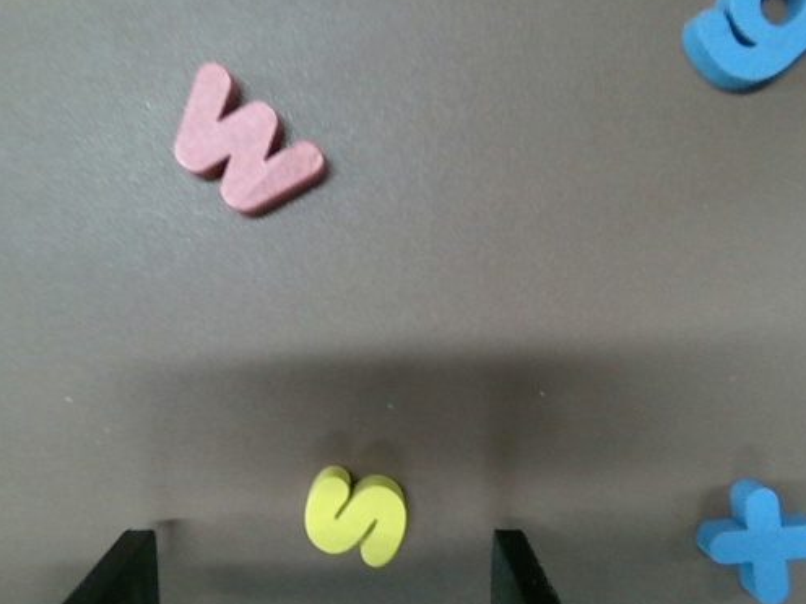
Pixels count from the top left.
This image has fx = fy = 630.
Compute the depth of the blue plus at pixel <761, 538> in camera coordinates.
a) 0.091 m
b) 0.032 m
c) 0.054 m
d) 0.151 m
d
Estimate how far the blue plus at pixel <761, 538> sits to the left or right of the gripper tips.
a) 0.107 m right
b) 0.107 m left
a
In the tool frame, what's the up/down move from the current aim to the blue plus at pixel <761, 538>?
0.008 m up
